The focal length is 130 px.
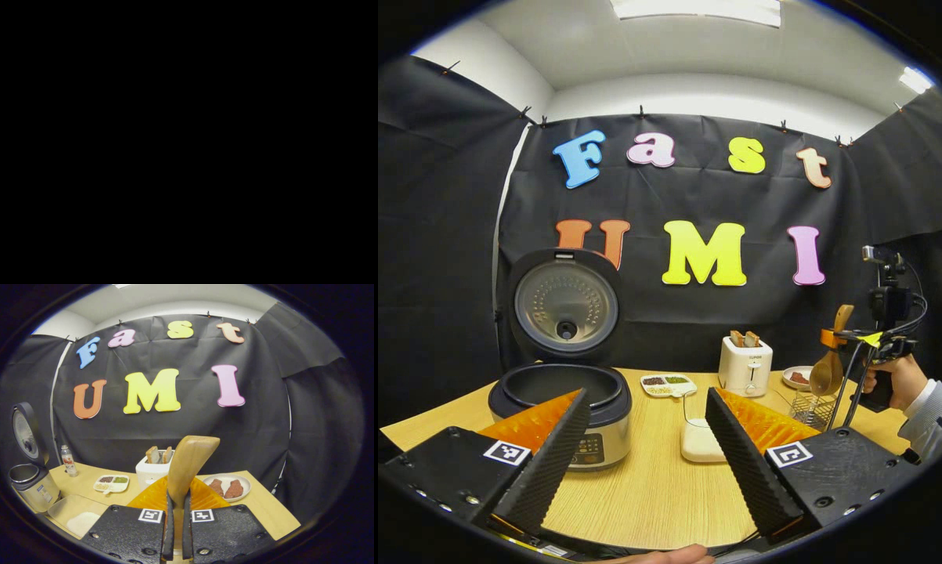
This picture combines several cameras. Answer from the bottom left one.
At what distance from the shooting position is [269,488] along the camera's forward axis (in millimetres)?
685

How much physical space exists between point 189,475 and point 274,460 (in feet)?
2.826

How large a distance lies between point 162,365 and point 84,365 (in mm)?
651

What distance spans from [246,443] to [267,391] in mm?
404

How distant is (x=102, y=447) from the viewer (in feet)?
2.196

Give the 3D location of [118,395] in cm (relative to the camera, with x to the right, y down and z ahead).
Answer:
(-43.0, -21.2, 68.9)

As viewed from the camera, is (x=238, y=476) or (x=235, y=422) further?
(x=235, y=422)

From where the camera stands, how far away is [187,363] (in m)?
0.710

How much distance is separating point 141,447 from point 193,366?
2.125 feet

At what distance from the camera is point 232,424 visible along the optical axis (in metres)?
0.676

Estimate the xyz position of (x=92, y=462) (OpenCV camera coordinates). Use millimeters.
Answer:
(-647, 300, 647)

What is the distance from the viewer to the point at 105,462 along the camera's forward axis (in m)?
0.672

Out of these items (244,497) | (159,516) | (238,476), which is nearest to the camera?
(159,516)

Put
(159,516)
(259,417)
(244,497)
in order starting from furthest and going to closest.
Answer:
(259,417) → (244,497) → (159,516)

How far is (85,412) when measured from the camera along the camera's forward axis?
2.087 feet

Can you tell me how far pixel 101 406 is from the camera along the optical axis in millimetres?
668

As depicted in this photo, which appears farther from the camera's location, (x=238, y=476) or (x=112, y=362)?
(x=112, y=362)

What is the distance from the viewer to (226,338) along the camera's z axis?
2.283ft

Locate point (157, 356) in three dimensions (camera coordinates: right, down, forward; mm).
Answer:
(-192, -515, 715)

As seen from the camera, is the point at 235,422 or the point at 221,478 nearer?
the point at 221,478

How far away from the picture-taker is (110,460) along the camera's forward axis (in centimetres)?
67.7

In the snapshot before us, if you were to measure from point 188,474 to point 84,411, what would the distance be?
88.8 cm

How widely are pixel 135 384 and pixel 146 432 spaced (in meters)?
0.350
